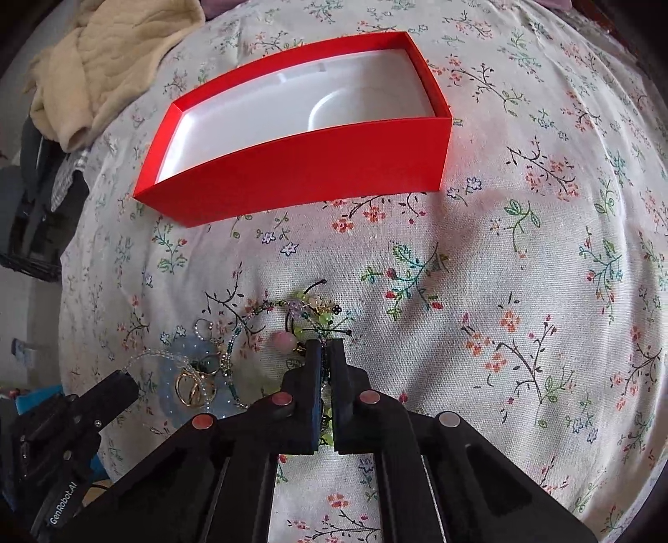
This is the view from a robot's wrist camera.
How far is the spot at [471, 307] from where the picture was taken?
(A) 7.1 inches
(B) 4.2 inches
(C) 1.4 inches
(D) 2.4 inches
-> B
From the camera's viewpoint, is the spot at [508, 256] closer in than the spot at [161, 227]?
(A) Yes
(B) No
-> A
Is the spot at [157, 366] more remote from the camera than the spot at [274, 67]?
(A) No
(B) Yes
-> B
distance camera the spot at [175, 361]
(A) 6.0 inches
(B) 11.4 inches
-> A
